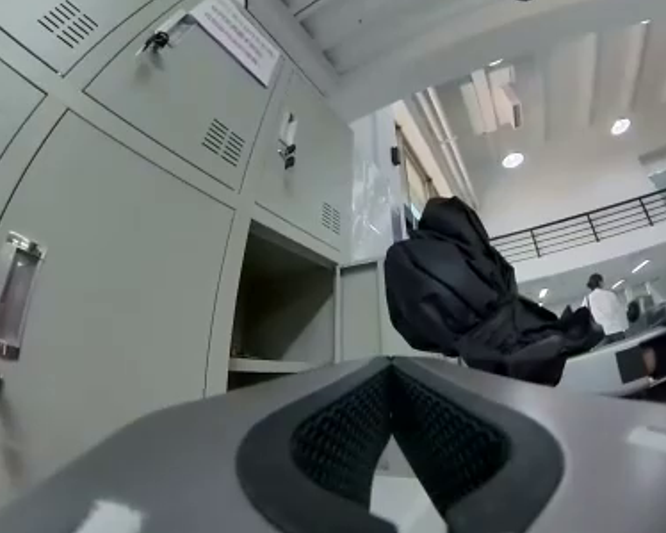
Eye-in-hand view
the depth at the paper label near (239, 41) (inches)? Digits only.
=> 17.6
